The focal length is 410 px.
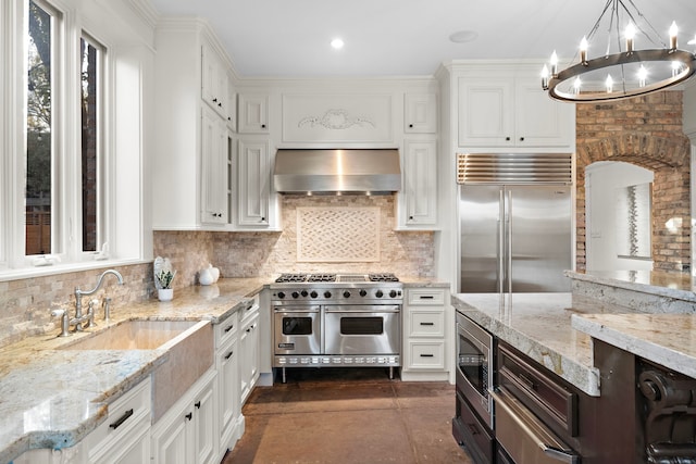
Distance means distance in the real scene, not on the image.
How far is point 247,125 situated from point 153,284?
189cm

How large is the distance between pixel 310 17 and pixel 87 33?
144cm

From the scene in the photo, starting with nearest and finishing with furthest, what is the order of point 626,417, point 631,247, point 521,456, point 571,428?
point 626,417 < point 571,428 < point 521,456 < point 631,247

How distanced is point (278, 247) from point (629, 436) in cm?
367

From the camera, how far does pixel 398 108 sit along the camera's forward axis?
13.5 feet

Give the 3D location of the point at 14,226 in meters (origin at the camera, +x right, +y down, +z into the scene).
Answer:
(-1.51, -0.02, 1.86)

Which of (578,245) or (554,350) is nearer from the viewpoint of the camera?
(554,350)

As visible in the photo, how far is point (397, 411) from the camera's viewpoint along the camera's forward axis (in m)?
3.28

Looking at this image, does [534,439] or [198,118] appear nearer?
[534,439]

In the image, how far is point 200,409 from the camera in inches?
83.7

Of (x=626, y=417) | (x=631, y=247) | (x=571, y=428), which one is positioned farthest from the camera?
(x=631, y=247)

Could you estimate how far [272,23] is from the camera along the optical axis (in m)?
3.05

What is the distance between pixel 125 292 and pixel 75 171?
0.81m

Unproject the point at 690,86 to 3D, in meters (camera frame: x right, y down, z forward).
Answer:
(3.35, -1.43, 4.02)

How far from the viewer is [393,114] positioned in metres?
4.11

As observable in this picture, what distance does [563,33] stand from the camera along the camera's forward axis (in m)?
3.21

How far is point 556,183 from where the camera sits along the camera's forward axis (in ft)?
12.3

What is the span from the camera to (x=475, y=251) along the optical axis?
3.74 m

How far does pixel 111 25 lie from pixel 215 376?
227cm

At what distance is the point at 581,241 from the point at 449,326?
5.28 feet

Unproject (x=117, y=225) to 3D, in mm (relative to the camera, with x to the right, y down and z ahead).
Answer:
(-1555, -44, 2773)

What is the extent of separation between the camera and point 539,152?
12.4 ft

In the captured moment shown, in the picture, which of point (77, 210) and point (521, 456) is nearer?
point (521, 456)
